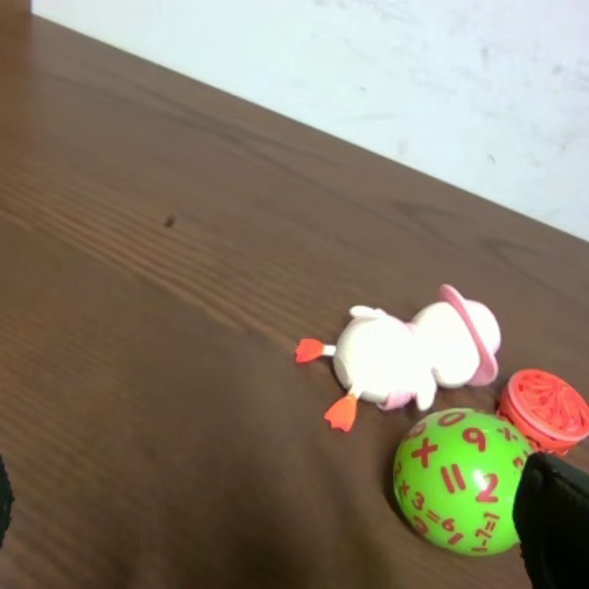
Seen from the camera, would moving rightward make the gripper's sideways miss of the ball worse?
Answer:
no
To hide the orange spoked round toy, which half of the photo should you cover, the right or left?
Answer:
right
